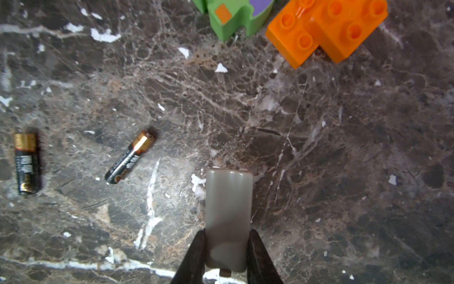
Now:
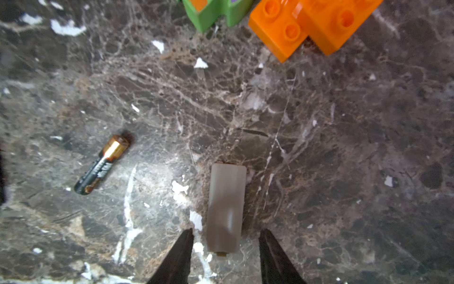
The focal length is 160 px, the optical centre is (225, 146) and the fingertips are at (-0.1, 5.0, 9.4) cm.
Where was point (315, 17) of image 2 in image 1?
[326, 29]
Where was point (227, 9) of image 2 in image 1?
[248, 21]
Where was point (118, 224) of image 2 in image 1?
[140, 213]
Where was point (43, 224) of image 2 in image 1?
[74, 210]
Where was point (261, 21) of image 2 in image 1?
[277, 32]
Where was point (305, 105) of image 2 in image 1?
[315, 107]
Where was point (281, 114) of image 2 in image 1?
[293, 115]
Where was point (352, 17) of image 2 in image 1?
[360, 30]
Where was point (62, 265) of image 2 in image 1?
[88, 249]
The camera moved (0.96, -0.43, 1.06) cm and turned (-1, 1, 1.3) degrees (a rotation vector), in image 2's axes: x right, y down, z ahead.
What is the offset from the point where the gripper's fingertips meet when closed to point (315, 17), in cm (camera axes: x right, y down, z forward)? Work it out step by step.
Same point in image 1: (326, 29)
Lens distortion: small
With the camera's turn undone = (326, 29) rotated by (1, -1, -1.3) degrees = (321, 24)
Disparity in y = 24 - 17 = 7 px, too small to triangulate
Depth: about 8.1 cm
Right of the camera: about 4.6 cm
Down from the camera: about -6.2 cm
From the fingertips = (right, down, depth) - fingertips = (4.6, -6.2, 8.1) - (-0.1, 5.0, 9.4) = (4.7, -11.2, -1.3) cm
Is that point where the fingertips would close? no
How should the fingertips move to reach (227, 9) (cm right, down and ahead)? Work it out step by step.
Same point in image 1: (248, 21)
Lens distortion: small
With the camera's turn undone = (248, 21) rotated by (1, -1, -1.3) degrees = (243, 16)
Disparity in x = 243 - 227 = 16 px
Pixels from centre = 243 - 225 = 18 px
Depth = (focal length * move right - pixels from centre * move ahead) / disparity = (160 * 0.96 - 18 * 1.06) / 16 = (153.6 - 19.08) / 16 = 134.52 / 16 = 8.4 cm
Right of the camera: about 0.1 cm
Down from the camera: about -6.9 cm
From the fingertips = (right, down, depth) - fingertips = (0.1, -6.9, 8.4) - (-0.1, 5.0, 9.4) = (0.2, -11.9, -1.0) cm
Is that point where the fingertips would close? no
